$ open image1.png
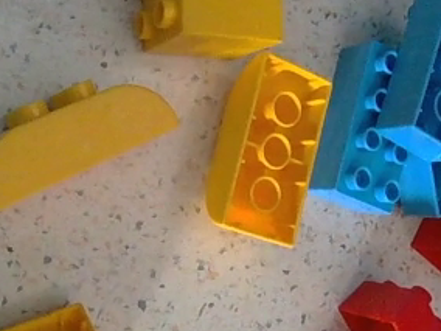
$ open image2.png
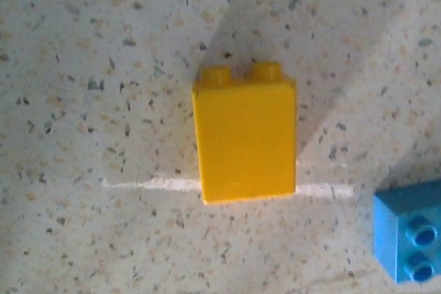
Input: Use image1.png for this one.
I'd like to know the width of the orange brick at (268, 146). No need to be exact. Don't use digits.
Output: four centimetres
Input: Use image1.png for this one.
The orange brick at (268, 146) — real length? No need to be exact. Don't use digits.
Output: six centimetres
